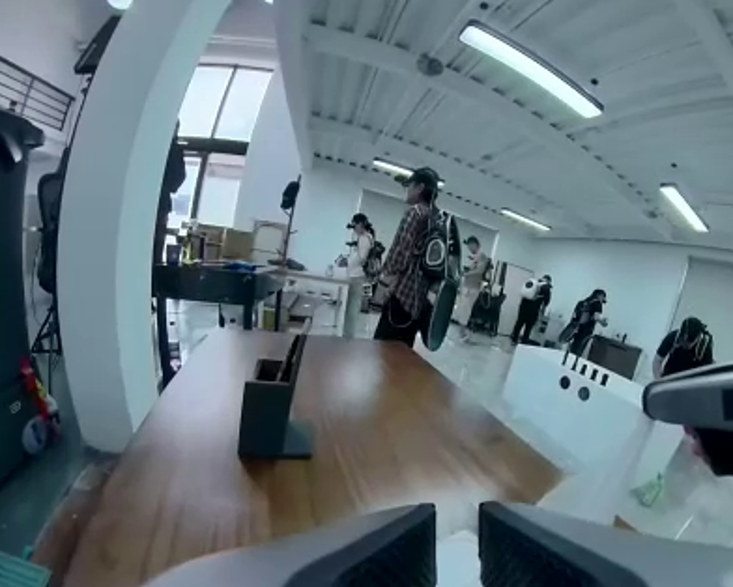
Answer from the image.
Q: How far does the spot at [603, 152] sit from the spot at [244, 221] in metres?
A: approx. 5.99 m
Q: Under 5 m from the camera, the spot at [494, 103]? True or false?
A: true
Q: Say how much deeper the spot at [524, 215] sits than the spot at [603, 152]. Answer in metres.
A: approx. 2.29 m
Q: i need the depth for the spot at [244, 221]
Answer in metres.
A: approx. 5.86 m
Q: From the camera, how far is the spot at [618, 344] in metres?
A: approx. 3.31 m
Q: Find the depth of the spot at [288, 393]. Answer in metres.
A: approx. 0.30 m
